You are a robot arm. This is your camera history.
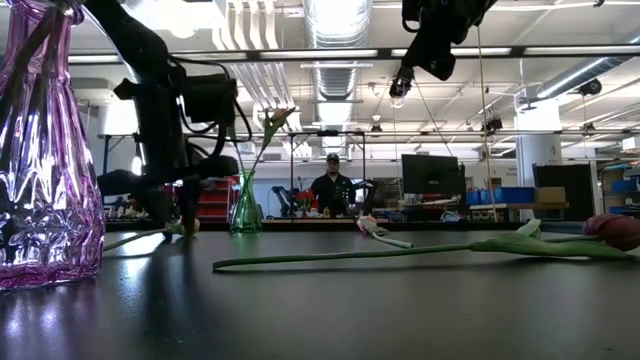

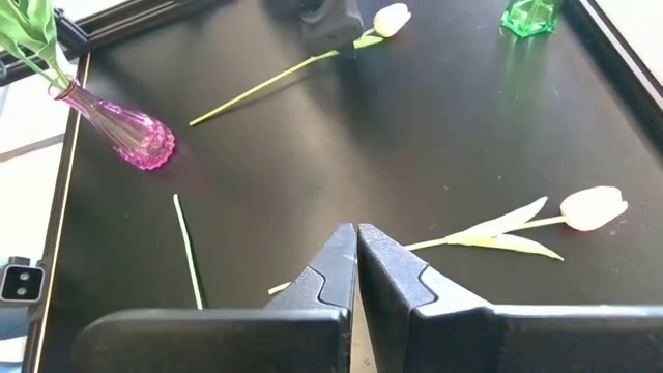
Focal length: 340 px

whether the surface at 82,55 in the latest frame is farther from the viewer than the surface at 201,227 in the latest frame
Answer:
yep
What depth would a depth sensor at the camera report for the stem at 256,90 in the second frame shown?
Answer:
about 474 mm
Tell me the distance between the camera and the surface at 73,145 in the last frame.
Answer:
about 527 mm
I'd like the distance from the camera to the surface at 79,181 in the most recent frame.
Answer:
about 495 mm
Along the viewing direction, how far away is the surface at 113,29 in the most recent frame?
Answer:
about 594 mm
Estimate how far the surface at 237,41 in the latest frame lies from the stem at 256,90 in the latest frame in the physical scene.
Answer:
about 112 mm
